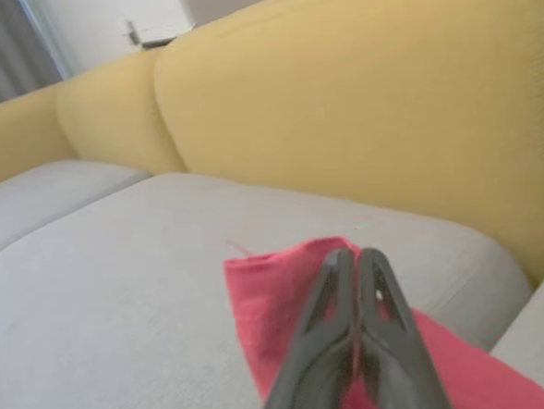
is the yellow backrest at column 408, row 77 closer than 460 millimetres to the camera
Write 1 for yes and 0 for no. 0
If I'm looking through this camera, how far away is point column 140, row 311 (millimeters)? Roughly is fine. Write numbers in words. six hundred eleven millimetres
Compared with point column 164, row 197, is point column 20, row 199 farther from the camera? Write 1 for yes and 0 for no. 1
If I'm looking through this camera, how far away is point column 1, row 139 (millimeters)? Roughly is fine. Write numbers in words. two thousand two hundred seventy-five millimetres
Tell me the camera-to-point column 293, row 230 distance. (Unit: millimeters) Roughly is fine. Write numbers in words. six hundred seventy-eight millimetres
